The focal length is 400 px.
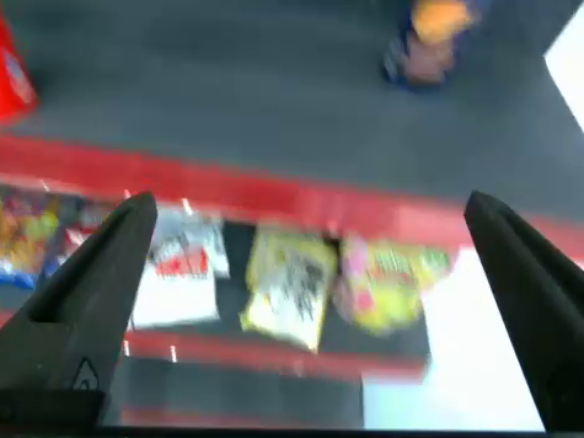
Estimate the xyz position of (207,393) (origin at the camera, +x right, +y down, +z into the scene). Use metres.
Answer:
(-0.201, 0.416, 0.959)

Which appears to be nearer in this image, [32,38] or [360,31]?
[32,38]

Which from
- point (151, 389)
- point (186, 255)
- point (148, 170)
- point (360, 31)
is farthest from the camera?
point (151, 389)

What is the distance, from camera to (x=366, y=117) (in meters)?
0.392

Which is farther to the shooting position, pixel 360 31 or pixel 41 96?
pixel 360 31

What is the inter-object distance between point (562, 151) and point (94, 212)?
2.369 feet

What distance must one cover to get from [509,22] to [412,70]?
0.738 ft

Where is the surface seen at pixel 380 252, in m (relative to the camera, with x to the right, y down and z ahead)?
(0.135, 0.052, 0.620)

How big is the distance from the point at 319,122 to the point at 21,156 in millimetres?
244

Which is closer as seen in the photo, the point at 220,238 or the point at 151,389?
the point at 220,238

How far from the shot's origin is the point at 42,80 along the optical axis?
348 mm

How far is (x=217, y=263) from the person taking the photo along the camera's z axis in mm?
708

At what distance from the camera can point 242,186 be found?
1.024 feet

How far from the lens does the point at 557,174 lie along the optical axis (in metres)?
0.390

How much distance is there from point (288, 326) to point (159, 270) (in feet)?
0.781

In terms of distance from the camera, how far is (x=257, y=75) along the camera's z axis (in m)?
0.405

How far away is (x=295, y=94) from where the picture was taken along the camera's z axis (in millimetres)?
396

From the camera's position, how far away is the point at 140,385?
923mm

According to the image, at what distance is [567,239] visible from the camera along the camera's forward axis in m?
0.356

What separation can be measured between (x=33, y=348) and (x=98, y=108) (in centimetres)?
31.3

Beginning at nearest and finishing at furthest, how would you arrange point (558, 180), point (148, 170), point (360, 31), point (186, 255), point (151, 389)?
point (148, 170), point (558, 180), point (360, 31), point (186, 255), point (151, 389)

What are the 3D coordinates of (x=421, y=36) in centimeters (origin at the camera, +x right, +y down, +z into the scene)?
(11.8, -16.7, 37.3)

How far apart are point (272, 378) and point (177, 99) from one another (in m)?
0.821
